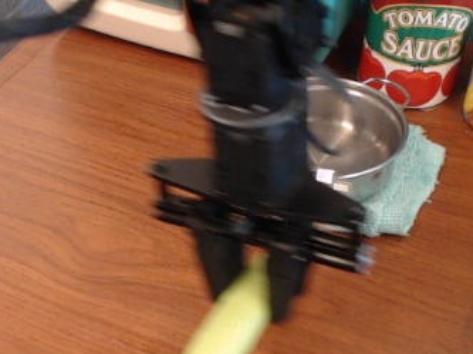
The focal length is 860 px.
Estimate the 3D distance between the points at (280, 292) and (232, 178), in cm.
5.9
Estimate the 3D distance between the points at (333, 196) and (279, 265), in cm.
3.8
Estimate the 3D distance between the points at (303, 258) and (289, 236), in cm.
1.5
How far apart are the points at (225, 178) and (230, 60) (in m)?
0.056
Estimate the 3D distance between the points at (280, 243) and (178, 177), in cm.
5.7
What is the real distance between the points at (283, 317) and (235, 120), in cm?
10.6
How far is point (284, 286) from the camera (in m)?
0.385
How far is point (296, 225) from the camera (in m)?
0.372
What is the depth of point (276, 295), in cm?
39.1
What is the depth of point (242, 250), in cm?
41.8
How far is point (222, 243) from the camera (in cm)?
39.4
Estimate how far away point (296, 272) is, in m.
0.378
